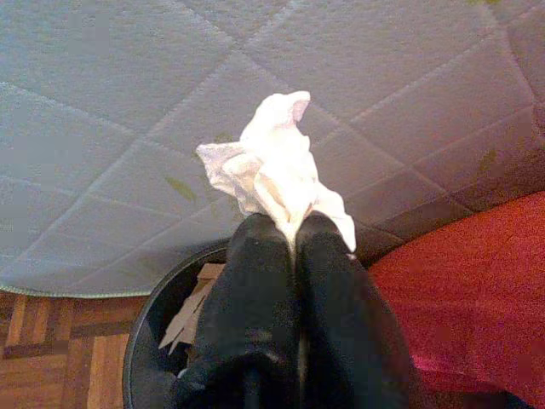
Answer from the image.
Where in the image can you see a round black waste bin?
150,341

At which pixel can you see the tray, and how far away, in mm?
no tray in view

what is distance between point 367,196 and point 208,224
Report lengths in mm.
189

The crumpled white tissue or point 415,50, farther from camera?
point 415,50

